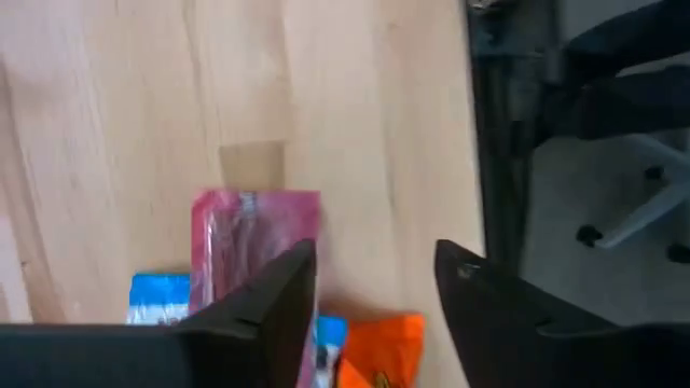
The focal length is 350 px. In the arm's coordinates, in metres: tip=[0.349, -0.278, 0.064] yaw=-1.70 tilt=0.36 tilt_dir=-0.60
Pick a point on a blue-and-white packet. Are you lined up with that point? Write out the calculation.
Blue-and-white packet: pixel (160, 298)
Where the gripper would land: (344, 229)
Error right in the image ~ -0.087 m
Error up in the image ~ -0.029 m
Image right, in the arm's axes = (cos(yaw), sin(yaw)) = (cos(-1.70), sin(-1.70)) = (-0.129, -0.992)
Image up, in the arm's axes = (-sin(yaw), cos(yaw)) = (0.992, -0.129)
Move = error right * image right + error up * image up = -0.087 * (-0.129, -0.992) + (-0.029) * (0.992, -0.129) = (-0.018, 0.090) m
Target = tip + move = (0.349, -0.278) + (-0.018, 0.090) = (0.331, -0.188) m
Length of the move = sqrt((-0.018)**2 + 0.090**2) = 0.092 m
Lined up (within 0.02 m)? 0.092 >= 0.02, so no
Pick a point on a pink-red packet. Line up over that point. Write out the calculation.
Pink-red packet: pixel (252, 235)
Where the gripper would land: (344, 229)
Error right in the image ~ -0.045 m
Error up in the image ~ -0.002 m
Image right, in the arm's axes = (cos(yaw), sin(yaw)) = (cos(-1.70), sin(-1.70)) = (-0.129, -0.992)
Image up, in the arm's axes = (-sin(yaw), cos(yaw)) = (0.992, -0.129)
Move = error right * image right + error up * image up = -0.045 * (-0.129, -0.992) + (-0.002) * (0.992, -0.129) = (0.004, 0.045) m
Target = tip + move = (0.349, -0.278) + (0.004, 0.045) = (0.353, -0.233) m
Length of the move = sqrt(0.004**2 + 0.045**2) = 0.045 m
Lined up before moving (within 0.02 m)? 0.045 >= 0.02, so no
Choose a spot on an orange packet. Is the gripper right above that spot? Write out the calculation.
Orange packet: pixel (380, 345)
Where the gripper would land: (344, 229)
Error right in the image ~ 0.015 m
Error up in the image ~ -0.056 m
Image right, in the arm's axes = (cos(yaw), sin(yaw)) = (cos(-1.70), sin(-1.70)) = (-0.129, -0.992)
Image up, in the arm's axes = (-sin(yaw), cos(yaw)) = (0.992, -0.129)
Move = error right * image right + error up * image up = 0.015 * (-0.129, -0.992) + (-0.056) * (0.992, -0.129) = (-0.057, -0.008) m
Target = tip + move = (0.349, -0.278) + (-0.057, -0.008) = (0.292, -0.286) m
Length of the move = sqrt((-0.057)**2 + (-0.008)**2) = 0.058 m
Lined up (within 0.02 m)? 0.058 >= 0.02, so no
